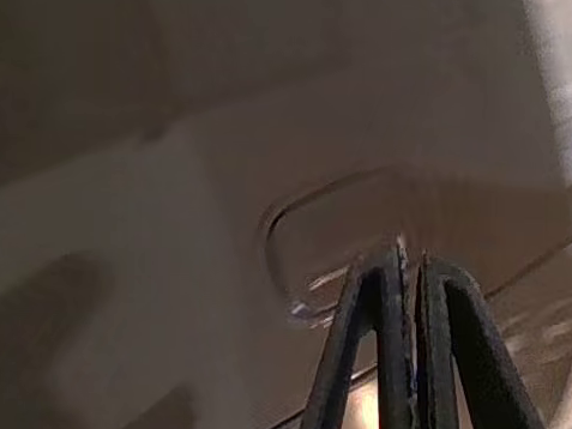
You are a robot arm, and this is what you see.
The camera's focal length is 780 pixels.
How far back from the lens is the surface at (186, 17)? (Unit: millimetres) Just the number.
230
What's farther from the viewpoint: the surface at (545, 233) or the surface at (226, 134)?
surface at (545, 233)
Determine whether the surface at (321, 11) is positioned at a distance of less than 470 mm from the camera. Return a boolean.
True
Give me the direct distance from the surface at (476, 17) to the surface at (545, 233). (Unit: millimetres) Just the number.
83
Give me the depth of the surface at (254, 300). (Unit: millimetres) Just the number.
225
